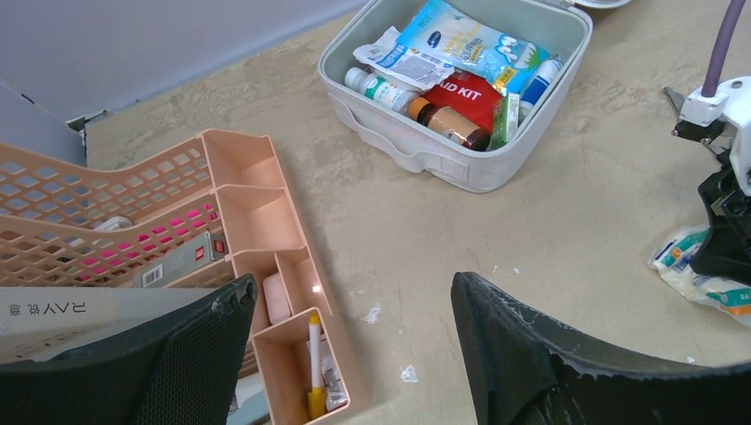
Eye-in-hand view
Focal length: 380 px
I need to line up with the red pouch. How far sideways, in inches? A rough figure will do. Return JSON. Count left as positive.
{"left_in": -4}
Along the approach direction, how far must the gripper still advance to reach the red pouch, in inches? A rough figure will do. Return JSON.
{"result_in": 14}
